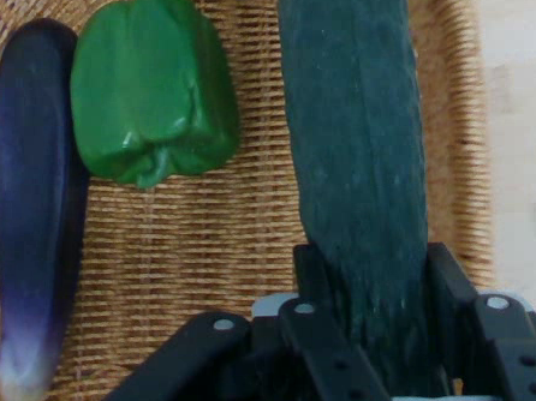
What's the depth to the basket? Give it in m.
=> roughly 0.356 m
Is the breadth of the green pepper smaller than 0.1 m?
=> yep
